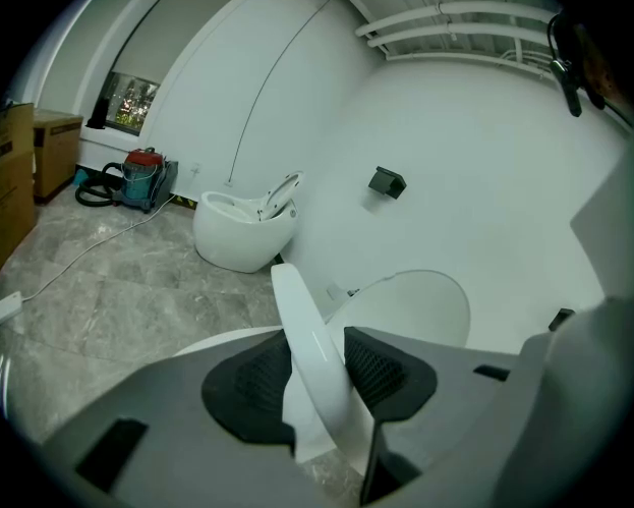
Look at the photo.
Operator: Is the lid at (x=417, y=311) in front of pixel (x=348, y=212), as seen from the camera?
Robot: yes
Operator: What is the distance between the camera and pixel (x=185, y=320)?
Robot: 56.8 cm
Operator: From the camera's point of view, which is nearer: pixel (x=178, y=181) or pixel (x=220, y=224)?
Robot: pixel (x=220, y=224)
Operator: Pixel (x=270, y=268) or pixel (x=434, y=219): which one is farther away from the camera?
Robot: pixel (x=270, y=268)
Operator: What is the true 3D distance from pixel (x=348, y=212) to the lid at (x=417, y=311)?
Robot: 76.6 cm
